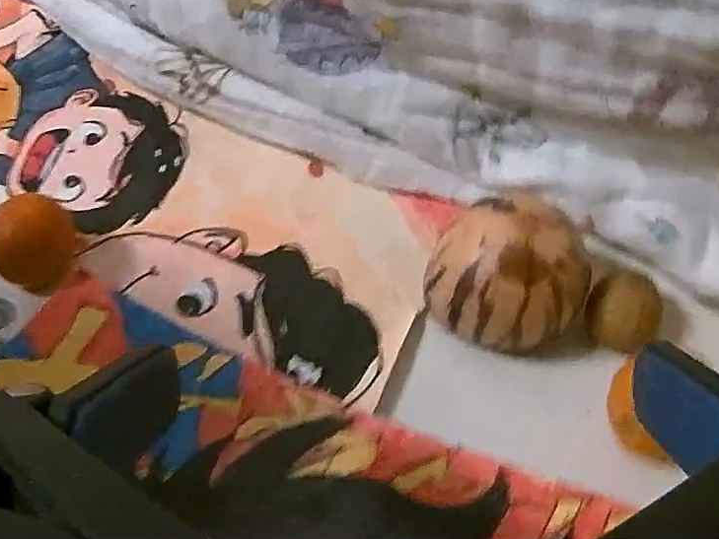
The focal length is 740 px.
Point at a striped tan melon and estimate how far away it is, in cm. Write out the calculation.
Location: (510, 268)
Endpoints: (441, 238), (580, 307)
Size in pixels = sqrt((580 - 441)^2 + (307 - 238)^2) = 155 px
Actual size ≈ 4.9 cm
Depth = focal length * actual size / size in pixels = 740 * 4.9 / 155 = 23.4 cm
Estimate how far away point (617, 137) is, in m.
0.249
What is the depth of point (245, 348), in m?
0.230
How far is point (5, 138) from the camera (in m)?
0.291
